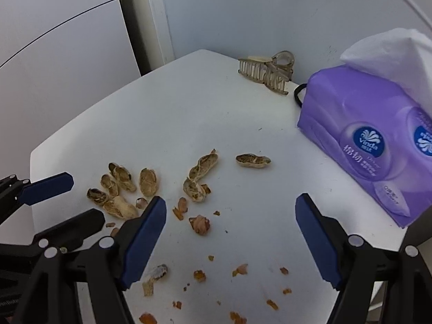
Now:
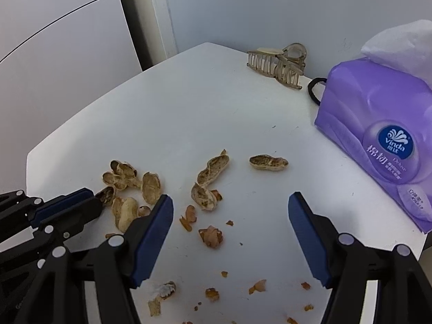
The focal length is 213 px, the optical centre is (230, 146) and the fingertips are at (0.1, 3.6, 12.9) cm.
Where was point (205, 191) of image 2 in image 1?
[195, 185]
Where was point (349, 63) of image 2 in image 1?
[328, 70]
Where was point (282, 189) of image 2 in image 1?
[266, 185]
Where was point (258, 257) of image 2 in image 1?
[242, 244]
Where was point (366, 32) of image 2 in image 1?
[350, 40]
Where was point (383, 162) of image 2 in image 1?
[358, 160]
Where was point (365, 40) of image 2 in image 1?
[345, 48]
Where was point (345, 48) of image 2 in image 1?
[330, 54]
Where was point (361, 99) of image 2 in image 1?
[337, 103]
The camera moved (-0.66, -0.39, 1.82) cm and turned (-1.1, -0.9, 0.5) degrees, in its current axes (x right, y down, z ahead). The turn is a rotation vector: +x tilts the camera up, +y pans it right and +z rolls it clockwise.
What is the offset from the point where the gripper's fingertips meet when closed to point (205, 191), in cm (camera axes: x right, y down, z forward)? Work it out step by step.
Same point in image 1: (195, 185)
Lens distortion: small
Corrected for the turn = (195, 185) rotated by (1.1, 0.9, -0.5) degrees = (199, 181)
Shift in y = 181 − 191 = -10 px
Pixels from centre = 181 − 146 = 35 px
Depth = (focal length × move down − pixels from centre × move ahead) / shift = (213 × (-0.39) − 35 × 1.82) / (-10) = (-83.07 − 63.7) / (-10) = -146.77 / (-10) = 14.7 cm
Right of the camera = (x − centre x) × depth / focal length = (205 − 230) × 14.7 / 213 = -1.7 cm
Down from the camera = (y − centre y) × depth / focal length = (191 − 146) × 14.7 / 213 = 3.1 cm
From the fingertips = (right, down, depth) − fingertips = (-1.7, 3.1, 14.7) − (0.1, 3.6, 12.9) = (-1.8, -0.5, 1.8) cm
Between the fingers? no
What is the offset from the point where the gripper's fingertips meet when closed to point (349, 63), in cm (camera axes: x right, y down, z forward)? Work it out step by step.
Same point in image 1: (328, 70)
Lens distortion: too large to triangulate
Depth by eye ≈ 12.8 cm
Right of the camera ≈ 8.6 cm
Down from the camera ≈ -6.1 cm
From the fingertips = (right, down, depth) − fingertips = (8.6, -6.1, 12.8) − (0.1, 3.6, 12.9) = (8.5, -9.7, -0.1) cm
Between the fingers? no
